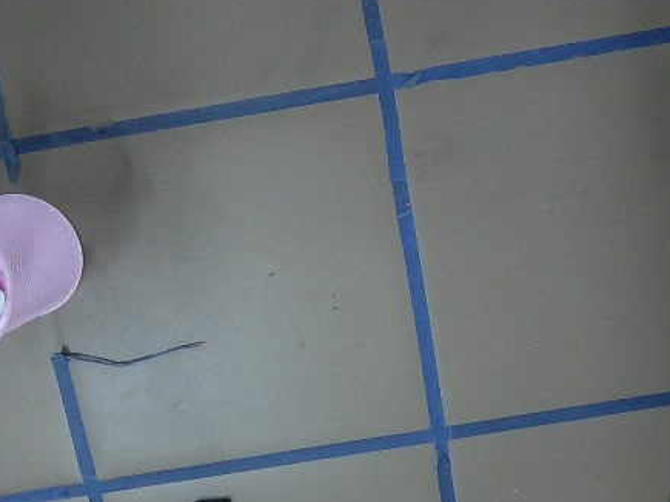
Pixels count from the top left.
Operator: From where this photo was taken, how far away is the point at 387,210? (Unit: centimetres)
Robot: about 46.5 cm
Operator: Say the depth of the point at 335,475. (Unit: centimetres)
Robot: about 49.9 cm
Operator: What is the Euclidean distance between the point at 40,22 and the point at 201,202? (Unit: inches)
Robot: about 5.8 in
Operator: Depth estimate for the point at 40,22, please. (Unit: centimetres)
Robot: about 46.2 cm
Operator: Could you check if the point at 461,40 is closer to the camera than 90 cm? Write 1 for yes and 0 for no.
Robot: 1
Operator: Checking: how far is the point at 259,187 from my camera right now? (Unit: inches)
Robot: about 18.5 in
